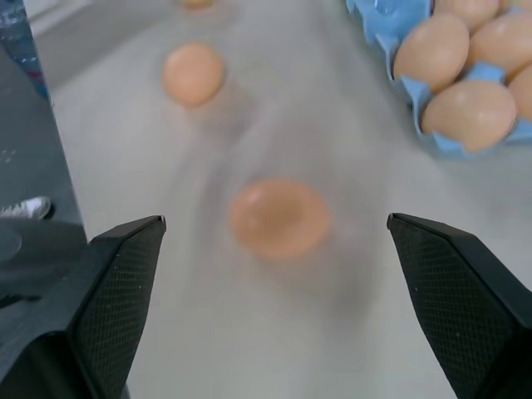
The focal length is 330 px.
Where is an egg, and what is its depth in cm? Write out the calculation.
Pixel: (474, 114)
Edge pixels: (434, 97), (511, 128)
Apparent span = √((511 - 434)² + (128 - 97)²) = 83 px
Actual span ≈ 4.5 cm
Distance from the camera = focal length × actual span / apparent span = 330 × 4.5 / 83 = 17.9 cm
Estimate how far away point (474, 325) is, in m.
0.064
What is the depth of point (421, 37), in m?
0.208
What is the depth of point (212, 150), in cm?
22.6
